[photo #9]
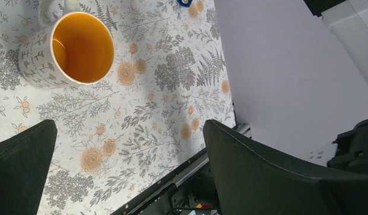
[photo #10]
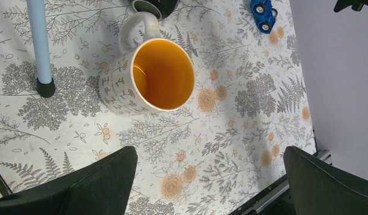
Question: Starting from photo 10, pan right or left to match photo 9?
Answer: Right.

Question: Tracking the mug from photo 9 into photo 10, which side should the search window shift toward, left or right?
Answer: Right.

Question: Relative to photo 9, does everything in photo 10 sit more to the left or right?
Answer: Right.

